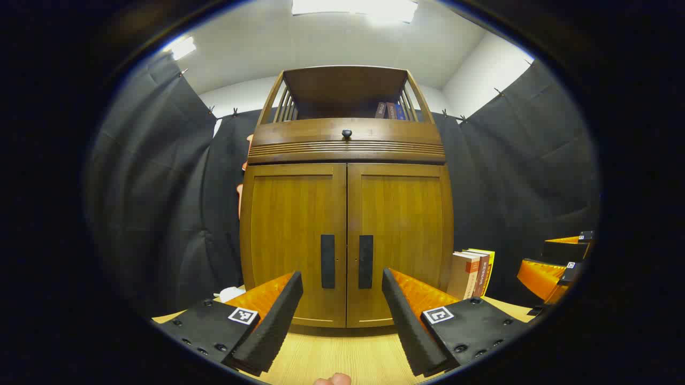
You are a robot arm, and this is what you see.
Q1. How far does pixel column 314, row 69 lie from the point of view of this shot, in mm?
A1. 613 millimeters.

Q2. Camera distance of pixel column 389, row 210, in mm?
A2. 407 millimeters.

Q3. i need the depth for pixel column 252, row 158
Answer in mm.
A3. 439 millimeters.

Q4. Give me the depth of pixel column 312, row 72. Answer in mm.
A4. 634 millimeters.

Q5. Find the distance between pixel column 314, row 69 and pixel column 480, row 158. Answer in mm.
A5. 1358 millimeters.

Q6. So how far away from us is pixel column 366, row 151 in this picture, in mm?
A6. 434 millimeters.

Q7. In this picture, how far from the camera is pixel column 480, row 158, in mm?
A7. 1013 millimeters.

